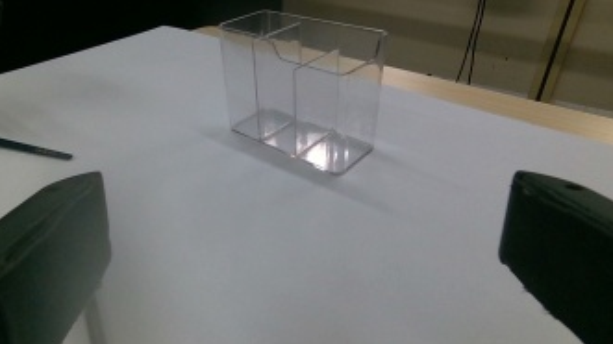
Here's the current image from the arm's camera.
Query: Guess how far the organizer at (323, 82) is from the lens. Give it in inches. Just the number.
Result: 11.1
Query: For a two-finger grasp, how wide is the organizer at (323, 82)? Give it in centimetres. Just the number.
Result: 13.1
